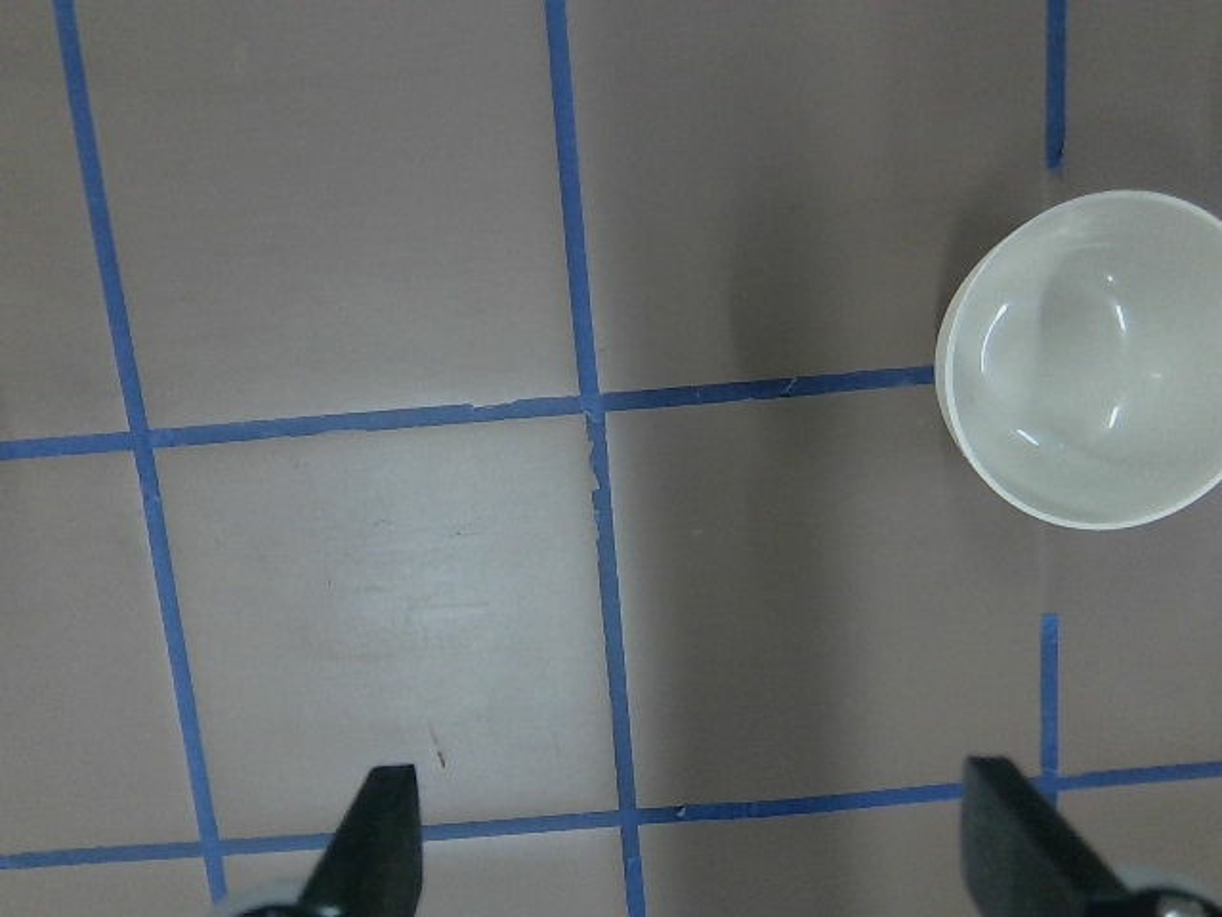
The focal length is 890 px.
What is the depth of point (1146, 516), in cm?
40.5
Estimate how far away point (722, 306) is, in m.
0.455
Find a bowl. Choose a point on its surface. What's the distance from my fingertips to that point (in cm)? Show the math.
Where the fingertips would meet: at (684, 779), depth ≈ 16.0 cm
Bowl: at (1079, 339), depth ≈ 45.7 cm
Ahead = object depth - fingertip depth = 45.7 - 16.0 = 29.7 cm
Right of the fingertips ≈ 22.7 cm
Down from the fingertips ≈ -12.1 cm
Total distance = √(ahead² + right² + down²) = √(29.7² + 22.7² + (-12.1)²) = 39.3 cm
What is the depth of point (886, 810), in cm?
50.4
